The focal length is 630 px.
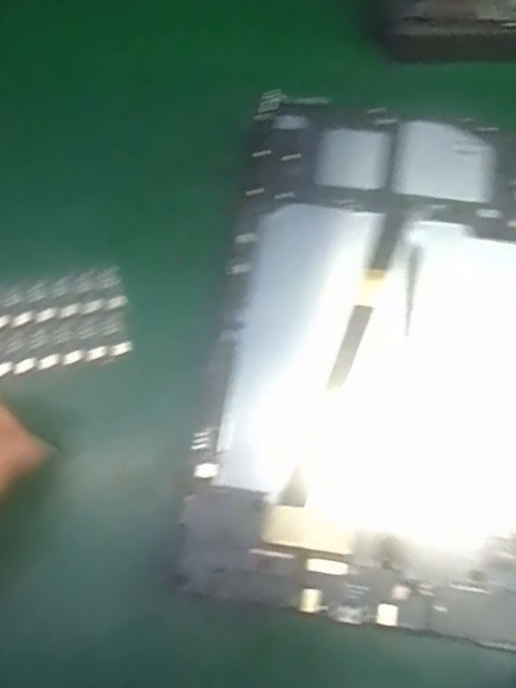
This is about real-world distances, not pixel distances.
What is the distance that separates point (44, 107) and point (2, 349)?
0.766 ft

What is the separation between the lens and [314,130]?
314mm

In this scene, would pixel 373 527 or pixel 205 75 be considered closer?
pixel 373 527

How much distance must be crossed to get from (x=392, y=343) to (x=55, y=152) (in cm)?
33.6

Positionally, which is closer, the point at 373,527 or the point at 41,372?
the point at 373,527

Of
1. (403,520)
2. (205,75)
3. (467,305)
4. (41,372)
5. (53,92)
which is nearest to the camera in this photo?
(403,520)

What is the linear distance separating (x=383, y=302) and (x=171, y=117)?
0.315 meters

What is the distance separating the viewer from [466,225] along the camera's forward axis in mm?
294

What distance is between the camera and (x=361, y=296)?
0.946 feet

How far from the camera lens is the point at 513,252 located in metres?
0.290

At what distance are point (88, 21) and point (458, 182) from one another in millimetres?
312

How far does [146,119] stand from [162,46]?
0.057m

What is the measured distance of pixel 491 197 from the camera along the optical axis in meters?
0.295

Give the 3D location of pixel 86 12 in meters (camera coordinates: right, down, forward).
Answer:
(-0.122, -0.238, 0.455)

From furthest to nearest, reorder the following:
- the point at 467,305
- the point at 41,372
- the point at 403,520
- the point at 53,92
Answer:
the point at 53,92, the point at 41,372, the point at 467,305, the point at 403,520

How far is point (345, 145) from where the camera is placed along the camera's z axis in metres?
0.312

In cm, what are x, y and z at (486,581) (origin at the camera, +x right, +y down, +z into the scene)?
(9.3, 9.6, 25.1)

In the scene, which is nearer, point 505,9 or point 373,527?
point 373,527

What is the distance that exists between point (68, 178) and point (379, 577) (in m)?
0.391

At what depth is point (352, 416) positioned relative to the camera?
0.910 ft

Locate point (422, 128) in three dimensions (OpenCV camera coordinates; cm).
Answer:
(8.4, -10.9, 31.1)

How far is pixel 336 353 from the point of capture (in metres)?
0.284

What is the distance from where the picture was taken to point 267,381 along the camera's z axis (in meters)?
0.285
